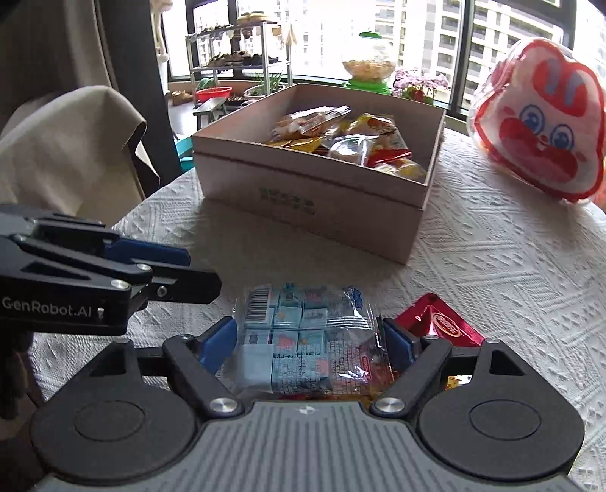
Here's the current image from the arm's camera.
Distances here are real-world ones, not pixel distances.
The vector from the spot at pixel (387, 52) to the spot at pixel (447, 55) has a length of 1679 mm.
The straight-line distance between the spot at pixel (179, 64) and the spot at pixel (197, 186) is 3565 mm.
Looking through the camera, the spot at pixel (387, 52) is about 330 mm away.
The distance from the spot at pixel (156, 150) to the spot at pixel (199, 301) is 1058 mm.
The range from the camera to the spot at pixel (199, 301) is 135 mm.
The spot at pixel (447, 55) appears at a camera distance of 1368 mm.
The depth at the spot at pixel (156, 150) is 943 mm.
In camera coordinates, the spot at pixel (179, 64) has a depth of 2632 mm.
